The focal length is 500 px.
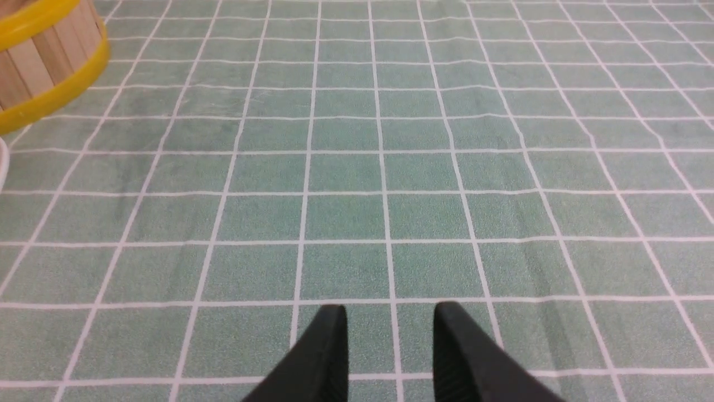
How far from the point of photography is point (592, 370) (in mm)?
231

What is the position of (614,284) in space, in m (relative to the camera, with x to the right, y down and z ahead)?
(0.129, 0.039, 0.266)

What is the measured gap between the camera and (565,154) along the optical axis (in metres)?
0.34

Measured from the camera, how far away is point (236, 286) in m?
0.26

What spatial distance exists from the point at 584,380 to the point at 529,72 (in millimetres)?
270

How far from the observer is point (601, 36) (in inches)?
18.34

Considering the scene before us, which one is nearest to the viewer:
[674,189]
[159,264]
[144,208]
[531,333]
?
[531,333]

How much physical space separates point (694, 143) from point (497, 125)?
0.14 meters

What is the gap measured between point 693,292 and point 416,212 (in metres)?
0.15

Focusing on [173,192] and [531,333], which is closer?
[531,333]

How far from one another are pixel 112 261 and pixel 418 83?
0.25 meters

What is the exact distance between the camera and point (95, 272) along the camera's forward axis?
0.865 feet

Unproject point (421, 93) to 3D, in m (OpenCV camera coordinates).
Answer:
(0.042, -0.091, 0.392)

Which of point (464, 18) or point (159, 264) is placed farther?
point (464, 18)

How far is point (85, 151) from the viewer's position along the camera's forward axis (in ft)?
1.09

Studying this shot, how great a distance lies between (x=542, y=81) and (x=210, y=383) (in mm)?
333

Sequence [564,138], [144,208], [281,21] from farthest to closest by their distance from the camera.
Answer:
[281,21] → [564,138] → [144,208]

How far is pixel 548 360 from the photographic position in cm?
23.4

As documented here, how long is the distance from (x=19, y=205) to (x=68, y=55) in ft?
0.42

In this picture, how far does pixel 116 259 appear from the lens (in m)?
0.27

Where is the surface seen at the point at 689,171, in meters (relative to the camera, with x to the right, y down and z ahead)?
(0.210, -0.025, 0.332)

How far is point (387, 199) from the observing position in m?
0.31
